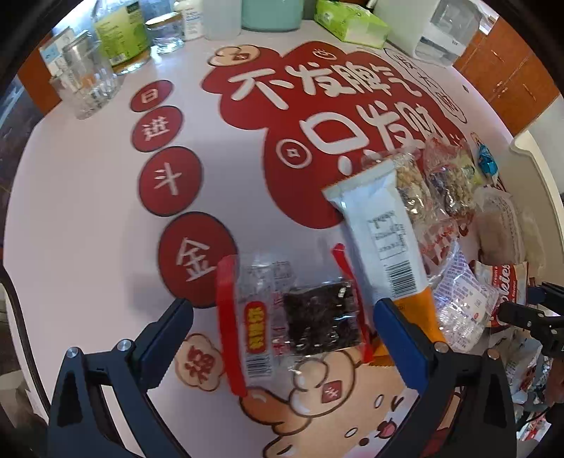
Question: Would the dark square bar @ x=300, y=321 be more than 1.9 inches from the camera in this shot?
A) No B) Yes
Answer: B) Yes

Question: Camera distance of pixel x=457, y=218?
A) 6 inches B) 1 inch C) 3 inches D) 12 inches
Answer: A) 6 inches

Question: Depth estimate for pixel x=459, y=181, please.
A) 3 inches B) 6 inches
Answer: B) 6 inches

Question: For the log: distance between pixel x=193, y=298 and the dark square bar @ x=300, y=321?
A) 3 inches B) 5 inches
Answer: A) 3 inches

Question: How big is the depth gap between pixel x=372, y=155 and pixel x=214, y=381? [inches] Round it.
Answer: 2 inches

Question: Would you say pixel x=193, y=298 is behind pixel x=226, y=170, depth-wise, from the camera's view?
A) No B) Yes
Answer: A) No

